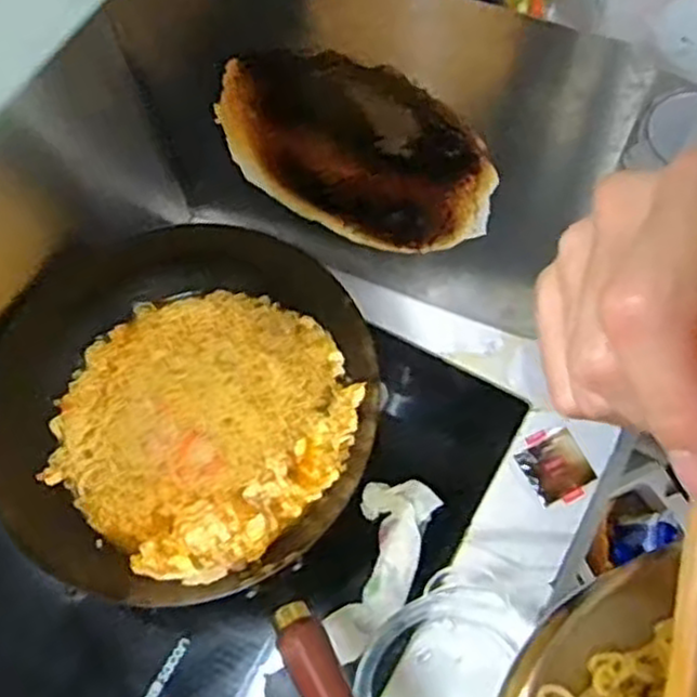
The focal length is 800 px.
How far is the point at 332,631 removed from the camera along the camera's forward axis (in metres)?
0.676

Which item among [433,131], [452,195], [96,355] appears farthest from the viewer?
[96,355]

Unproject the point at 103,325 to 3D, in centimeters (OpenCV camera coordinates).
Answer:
(-22.3, -2.1, 73.4)

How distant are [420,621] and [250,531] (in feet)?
0.577

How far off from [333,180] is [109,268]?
218 mm

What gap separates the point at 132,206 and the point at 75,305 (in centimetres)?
20.6

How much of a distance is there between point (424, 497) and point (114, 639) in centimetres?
30.3

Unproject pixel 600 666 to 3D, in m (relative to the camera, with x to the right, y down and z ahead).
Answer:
(0.079, 0.100, 0.248)

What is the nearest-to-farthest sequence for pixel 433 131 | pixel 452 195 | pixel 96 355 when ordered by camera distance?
pixel 433 131 → pixel 452 195 → pixel 96 355

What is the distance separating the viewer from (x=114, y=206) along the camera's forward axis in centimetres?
88.7

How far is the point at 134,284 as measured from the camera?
73.8 cm

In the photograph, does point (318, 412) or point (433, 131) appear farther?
point (318, 412)

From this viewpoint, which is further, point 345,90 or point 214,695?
point 214,695

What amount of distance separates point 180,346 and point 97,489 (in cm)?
14.1

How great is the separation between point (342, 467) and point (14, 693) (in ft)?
1.166

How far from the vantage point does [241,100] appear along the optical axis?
655 mm

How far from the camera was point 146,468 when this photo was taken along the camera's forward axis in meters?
0.682

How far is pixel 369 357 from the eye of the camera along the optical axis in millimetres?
661

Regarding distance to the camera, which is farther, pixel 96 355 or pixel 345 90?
pixel 96 355

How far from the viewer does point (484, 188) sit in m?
0.626

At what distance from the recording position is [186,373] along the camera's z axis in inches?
27.92

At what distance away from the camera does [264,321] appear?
2.409 ft

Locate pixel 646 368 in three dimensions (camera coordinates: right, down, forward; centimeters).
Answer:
(6.2, 0.4, 16.5)
